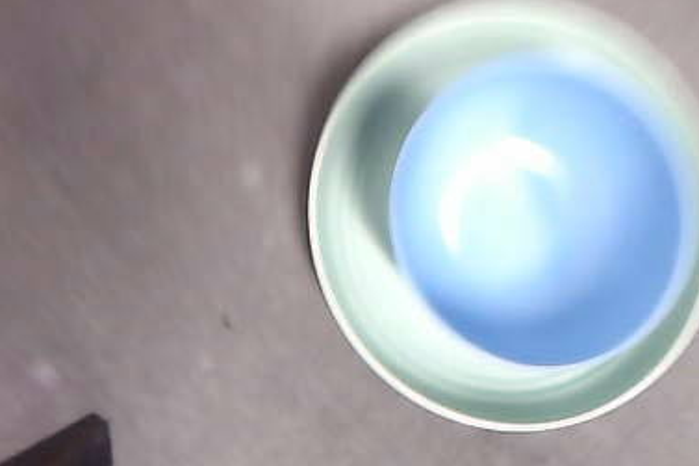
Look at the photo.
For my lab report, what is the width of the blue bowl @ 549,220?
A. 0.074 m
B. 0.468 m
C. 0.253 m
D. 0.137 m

D

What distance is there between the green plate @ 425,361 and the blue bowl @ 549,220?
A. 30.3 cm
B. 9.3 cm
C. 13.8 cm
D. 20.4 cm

B

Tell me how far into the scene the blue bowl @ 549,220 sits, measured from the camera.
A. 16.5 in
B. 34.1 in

A

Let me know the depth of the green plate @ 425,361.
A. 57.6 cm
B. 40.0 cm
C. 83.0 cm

B

